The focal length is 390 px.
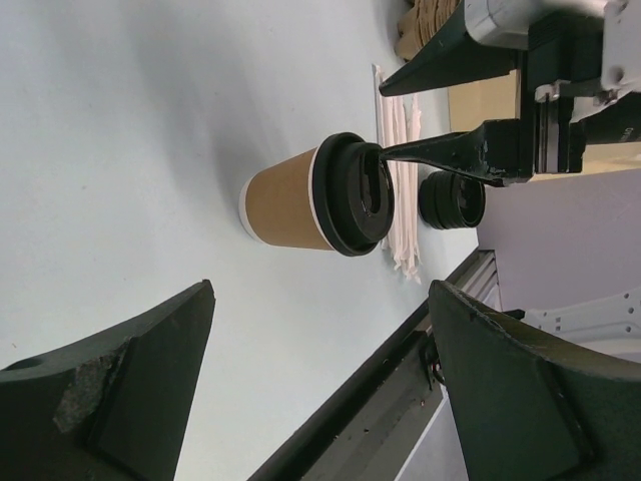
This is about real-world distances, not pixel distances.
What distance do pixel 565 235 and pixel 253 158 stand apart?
2.270 ft

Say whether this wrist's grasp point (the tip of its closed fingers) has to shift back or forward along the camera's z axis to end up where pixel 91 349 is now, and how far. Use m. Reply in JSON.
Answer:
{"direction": "back", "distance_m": 0.065}

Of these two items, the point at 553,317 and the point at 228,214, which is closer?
the point at 228,214

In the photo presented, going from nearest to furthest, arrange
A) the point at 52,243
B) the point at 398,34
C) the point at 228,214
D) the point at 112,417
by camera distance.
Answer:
1. the point at 112,417
2. the point at 52,243
3. the point at 228,214
4. the point at 398,34

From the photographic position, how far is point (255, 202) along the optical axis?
0.309 metres

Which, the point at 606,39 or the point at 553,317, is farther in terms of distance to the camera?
the point at 553,317

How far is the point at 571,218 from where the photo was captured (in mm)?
753

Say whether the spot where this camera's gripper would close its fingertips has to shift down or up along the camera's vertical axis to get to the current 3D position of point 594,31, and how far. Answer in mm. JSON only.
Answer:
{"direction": "up", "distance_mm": 107}

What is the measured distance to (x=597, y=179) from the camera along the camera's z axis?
2.324ft

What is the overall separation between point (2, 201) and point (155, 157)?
93 mm

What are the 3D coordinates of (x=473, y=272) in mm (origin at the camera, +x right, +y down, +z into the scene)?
(293, 56, 766)

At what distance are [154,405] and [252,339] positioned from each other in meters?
0.233

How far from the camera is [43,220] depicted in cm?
21.5

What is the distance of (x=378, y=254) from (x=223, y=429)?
27.2 cm

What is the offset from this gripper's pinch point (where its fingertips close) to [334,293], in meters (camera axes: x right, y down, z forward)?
(0.012, 0.035, 0.266)

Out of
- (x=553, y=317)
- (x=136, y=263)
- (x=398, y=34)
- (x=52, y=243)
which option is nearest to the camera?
(x=52, y=243)

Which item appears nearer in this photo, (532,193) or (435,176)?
(435,176)

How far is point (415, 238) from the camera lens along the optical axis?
0.525m

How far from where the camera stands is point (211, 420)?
0.959ft

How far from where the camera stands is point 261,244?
34.1 centimetres

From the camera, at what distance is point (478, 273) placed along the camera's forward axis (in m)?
0.774

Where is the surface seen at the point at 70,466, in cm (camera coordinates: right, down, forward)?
(-4.6, 4.0, 7.0)

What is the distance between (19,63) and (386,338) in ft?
1.415

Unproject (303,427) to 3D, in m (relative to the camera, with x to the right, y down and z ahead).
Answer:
(-0.019, 0.174, 0.370)

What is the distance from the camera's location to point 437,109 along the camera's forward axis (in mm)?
667

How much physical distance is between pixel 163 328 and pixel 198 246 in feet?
0.641

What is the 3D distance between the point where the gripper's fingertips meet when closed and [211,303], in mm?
42
